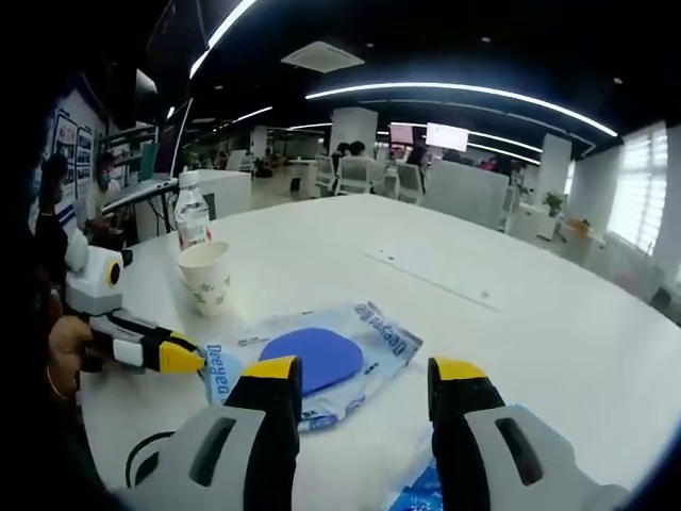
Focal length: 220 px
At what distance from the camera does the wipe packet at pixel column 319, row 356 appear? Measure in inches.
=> 8.1 inches.
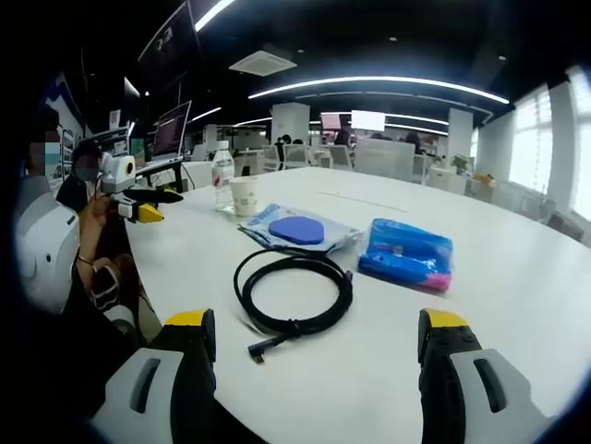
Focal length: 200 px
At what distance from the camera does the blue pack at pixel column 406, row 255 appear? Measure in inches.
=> 10.0 inches.
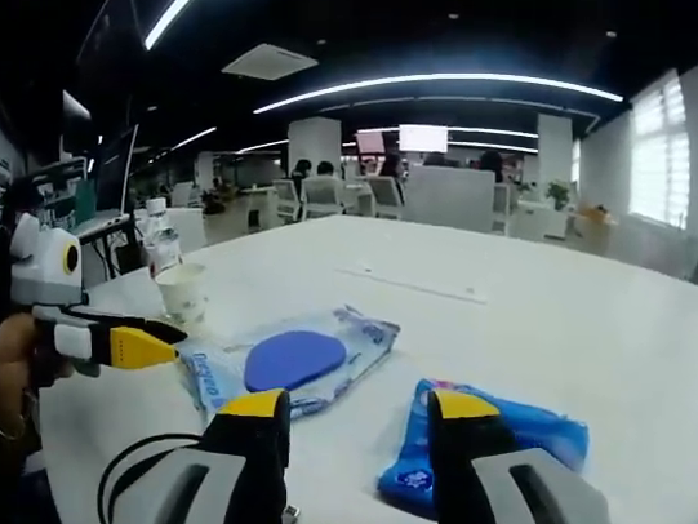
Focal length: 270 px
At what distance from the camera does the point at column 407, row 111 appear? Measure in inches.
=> 187.1 inches.
